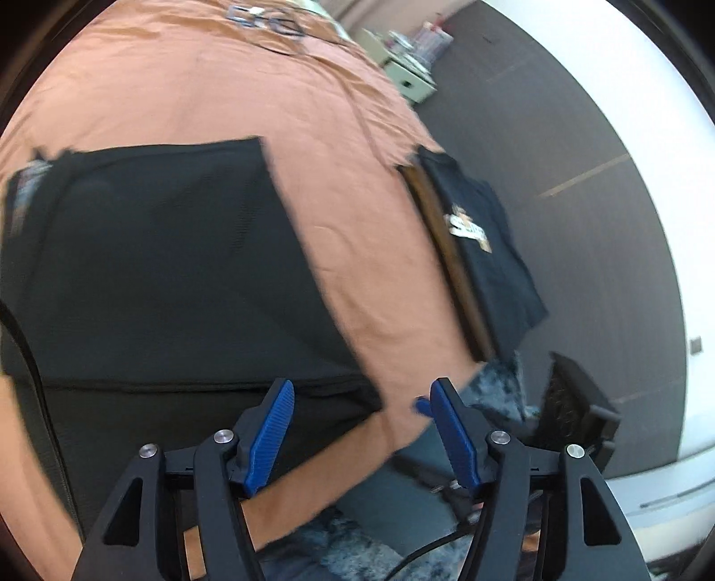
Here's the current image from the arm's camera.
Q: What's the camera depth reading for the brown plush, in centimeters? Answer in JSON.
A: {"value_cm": null}
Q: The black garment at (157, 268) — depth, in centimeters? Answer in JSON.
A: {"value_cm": 16.2}
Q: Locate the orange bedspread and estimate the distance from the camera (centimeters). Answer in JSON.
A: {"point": [224, 90], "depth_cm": 24.9}
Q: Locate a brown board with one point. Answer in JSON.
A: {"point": [447, 250]}
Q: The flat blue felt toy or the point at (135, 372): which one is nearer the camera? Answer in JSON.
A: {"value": null}
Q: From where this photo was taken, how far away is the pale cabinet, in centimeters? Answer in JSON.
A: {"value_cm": 105.1}
